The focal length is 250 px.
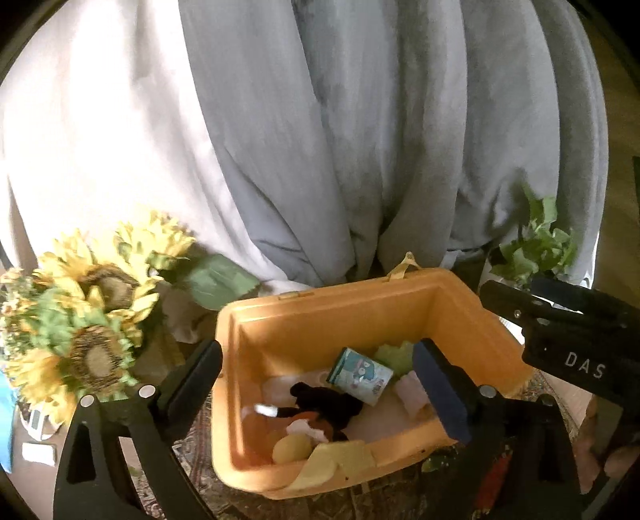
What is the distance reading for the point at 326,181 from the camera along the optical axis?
26.9 cm

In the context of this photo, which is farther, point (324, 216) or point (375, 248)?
point (375, 248)

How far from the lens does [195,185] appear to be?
27.2 centimetres

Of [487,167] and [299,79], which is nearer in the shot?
[299,79]

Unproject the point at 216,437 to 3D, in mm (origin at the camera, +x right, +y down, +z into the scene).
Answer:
(-73, 119, 138)

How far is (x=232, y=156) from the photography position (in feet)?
0.957

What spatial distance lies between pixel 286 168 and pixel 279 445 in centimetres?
27.3

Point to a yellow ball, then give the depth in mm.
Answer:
(291, 447), 151 mm

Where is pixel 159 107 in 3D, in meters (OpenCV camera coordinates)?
(-0.189, -0.197, 0.198)

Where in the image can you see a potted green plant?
(536,248)

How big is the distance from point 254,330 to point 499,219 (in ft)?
1.483

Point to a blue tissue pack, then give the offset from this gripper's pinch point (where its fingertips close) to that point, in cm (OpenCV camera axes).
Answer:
(359, 375), offset (5.2, 9.3, 15.1)

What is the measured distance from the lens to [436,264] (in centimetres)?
37.4

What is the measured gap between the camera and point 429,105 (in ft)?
0.686

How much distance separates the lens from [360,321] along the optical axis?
29.9 centimetres

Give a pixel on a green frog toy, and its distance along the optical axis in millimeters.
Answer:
[394,355], 302 millimeters

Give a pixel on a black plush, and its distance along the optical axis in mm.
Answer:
[326, 404], 251 mm

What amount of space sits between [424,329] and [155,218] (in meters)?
0.391

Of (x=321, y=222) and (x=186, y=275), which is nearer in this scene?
(x=186, y=275)

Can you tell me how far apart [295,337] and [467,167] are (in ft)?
1.237

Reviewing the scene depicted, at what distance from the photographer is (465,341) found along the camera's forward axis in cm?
25.5

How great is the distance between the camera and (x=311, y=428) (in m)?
0.177

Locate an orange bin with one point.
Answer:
(352,308)
